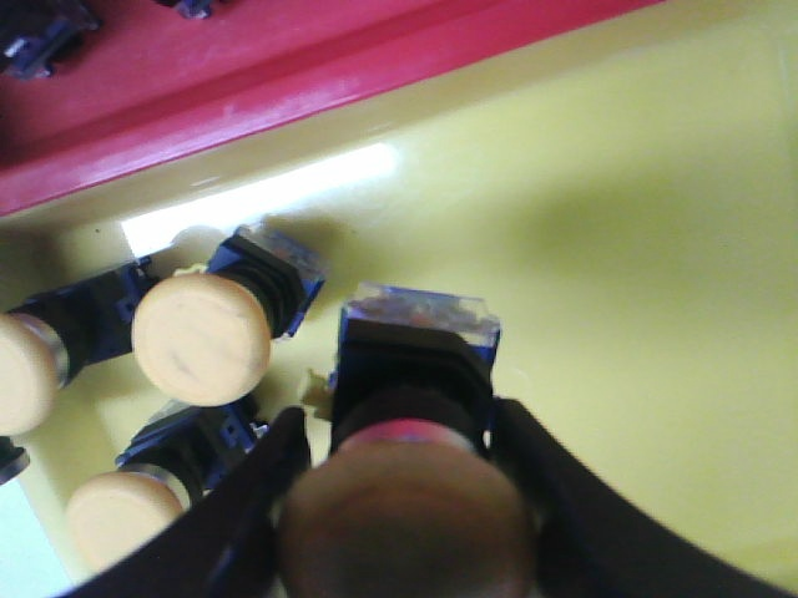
[request] Give the yellow button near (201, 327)'s coordinates in the camera frame, in centimeters, with axes x right, y down, z forward.
[reply] (-5.1, 1.1, 16.3)
